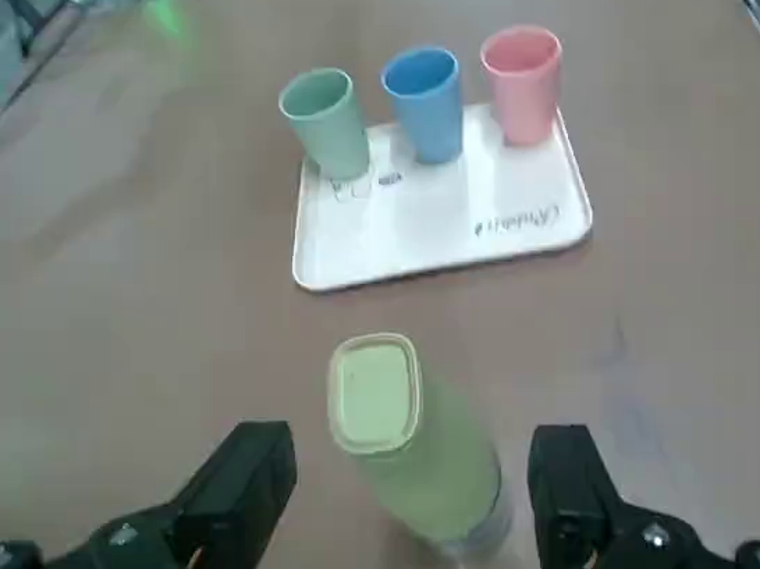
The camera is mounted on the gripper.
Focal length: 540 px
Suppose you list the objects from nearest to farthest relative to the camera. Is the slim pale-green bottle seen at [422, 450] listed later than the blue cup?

No

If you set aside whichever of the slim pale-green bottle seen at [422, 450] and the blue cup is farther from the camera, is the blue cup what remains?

No

